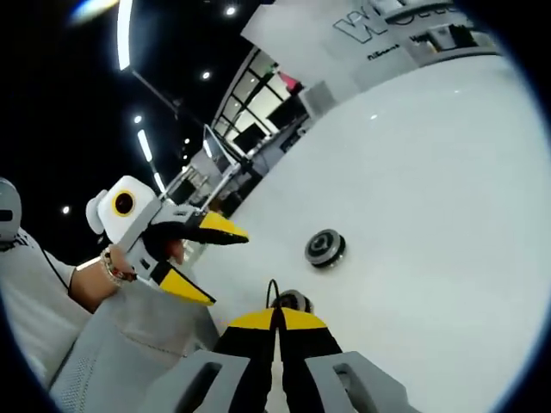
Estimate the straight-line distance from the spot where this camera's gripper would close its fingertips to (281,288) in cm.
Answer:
8.2

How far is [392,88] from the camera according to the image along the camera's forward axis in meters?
0.468

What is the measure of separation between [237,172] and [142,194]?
0.630 m

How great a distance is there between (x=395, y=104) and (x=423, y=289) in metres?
0.490

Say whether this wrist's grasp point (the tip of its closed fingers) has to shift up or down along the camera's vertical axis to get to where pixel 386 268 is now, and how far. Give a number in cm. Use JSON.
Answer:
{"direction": "up", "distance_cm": 2.2}

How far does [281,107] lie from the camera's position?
3112mm

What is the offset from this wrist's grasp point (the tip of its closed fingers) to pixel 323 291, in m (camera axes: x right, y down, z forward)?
(0.040, 0.006, 0.035)

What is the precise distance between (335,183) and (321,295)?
194 millimetres

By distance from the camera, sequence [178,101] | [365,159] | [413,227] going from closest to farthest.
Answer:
[413,227], [365,159], [178,101]

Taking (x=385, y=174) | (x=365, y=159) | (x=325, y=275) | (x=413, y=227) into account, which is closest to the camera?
(x=413, y=227)

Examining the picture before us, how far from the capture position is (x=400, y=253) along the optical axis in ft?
0.413

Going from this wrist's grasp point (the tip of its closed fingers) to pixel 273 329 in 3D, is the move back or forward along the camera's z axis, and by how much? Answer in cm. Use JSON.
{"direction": "back", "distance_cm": 5.1}

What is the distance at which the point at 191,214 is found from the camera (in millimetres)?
170

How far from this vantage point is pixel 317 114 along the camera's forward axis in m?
1.508

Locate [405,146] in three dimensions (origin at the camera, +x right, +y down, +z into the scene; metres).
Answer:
(0.193, -0.111, 0.210)

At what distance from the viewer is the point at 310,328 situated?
76 mm

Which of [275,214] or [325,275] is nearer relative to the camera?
[325,275]

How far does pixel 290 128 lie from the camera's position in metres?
2.143

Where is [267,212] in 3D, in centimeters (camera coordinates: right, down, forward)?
(-2.4, -1.8, 42.6)

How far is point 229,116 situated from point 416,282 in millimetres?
5217

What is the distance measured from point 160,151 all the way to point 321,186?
485.3cm

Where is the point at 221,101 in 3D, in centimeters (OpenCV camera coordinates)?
(-140.2, -298.7, 370.1)

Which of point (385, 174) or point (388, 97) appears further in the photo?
point (388, 97)

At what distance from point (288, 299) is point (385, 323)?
0.088 metres

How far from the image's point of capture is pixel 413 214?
138mm

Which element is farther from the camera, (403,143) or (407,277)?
(403,143)

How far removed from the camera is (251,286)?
0.250m
